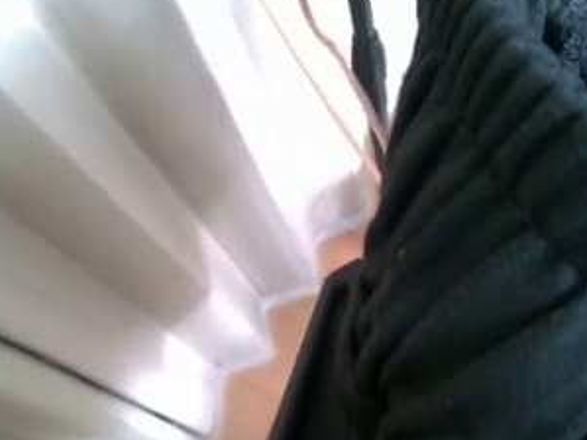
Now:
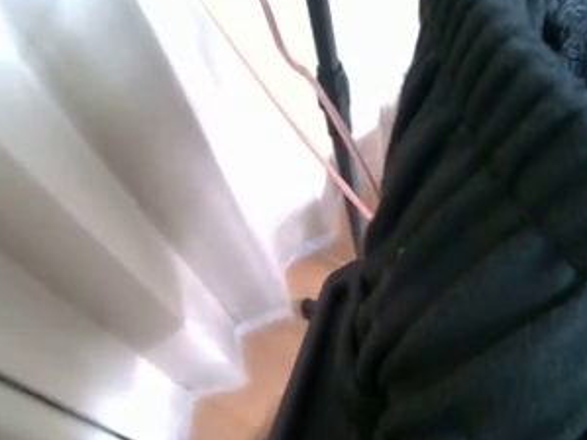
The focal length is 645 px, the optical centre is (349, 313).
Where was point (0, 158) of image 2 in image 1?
[32, 137]
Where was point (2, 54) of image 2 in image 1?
[31, 29]
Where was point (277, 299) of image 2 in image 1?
[306, 276]
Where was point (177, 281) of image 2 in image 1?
[205, 257]
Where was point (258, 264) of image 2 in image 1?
[286, 241]
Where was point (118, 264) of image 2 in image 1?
[149, 242]
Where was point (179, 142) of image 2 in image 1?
[208, 118]
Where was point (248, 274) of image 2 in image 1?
[277, 251]
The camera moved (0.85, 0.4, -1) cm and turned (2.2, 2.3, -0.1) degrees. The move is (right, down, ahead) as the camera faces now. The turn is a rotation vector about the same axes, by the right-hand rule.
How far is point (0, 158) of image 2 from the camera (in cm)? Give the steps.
In image 1: (32, 137)
Lens distortion: small
Corrected for the turn = (32, 137) rotated by (-2.2, -2.3, 0.1) degrees = (3, 159)
Shift in x = 3 − 0 = 3 px, too small to triangulate
Estimated depth ≈ 69.6 cm
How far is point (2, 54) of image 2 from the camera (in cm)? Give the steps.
In image 1: (31, 29)
Lens distortion: small
Corrected for the turn = (31, 29) rotated by (-2.2, -2.3, 0.1) degrees = (4, 52)
Shift in x = 4 − 2 = 2 px, too small to triangulate
Estimated depth ≈ 69.6 cm
